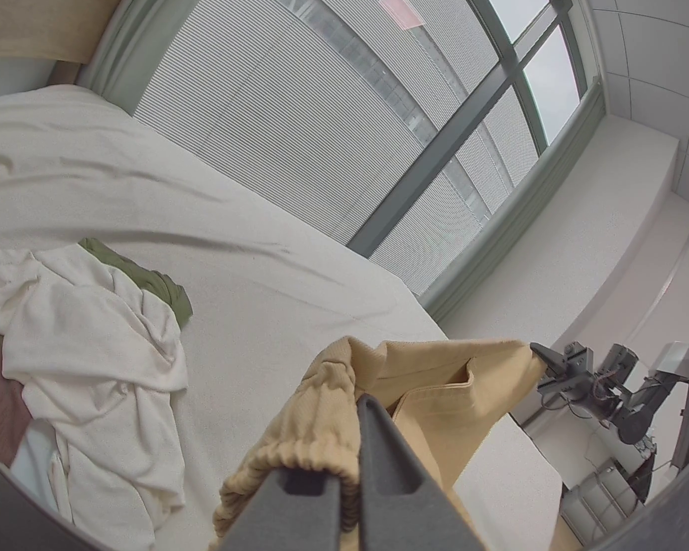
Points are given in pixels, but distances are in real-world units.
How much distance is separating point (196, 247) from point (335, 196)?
1018 mm

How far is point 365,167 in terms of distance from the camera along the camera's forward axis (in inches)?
52.47

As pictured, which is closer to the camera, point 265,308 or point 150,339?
point 150,339

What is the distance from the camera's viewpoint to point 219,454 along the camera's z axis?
0.214m

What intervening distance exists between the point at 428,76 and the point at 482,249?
1225mm

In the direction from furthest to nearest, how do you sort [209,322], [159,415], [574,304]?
[574,304] > [209,322] > [159,415]

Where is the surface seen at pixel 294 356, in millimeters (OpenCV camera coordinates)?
(-83, 135, 418)

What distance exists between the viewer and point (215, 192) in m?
0.720

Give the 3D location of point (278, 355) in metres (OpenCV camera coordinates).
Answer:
(-0.104, 0.127, 0.392)

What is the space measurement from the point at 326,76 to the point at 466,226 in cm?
136.1

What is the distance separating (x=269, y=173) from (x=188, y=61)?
1.998 ft

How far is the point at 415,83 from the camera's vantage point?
44.65 inches

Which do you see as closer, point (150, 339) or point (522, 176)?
point (150, 339)

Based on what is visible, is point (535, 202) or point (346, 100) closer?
point (346, 100)

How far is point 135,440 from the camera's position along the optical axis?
142 mm

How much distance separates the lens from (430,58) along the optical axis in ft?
3.514

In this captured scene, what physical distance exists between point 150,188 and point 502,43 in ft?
6.530

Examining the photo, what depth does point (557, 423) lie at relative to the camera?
5.557 feet

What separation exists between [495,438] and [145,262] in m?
0.974

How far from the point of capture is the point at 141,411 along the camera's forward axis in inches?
6.35

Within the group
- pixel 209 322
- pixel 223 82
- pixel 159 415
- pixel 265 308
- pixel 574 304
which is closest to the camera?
pixel 159 415

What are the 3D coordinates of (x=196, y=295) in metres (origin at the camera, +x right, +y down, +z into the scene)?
(-0.226, 0.033, 0.361)

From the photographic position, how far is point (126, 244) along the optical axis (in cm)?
31.6
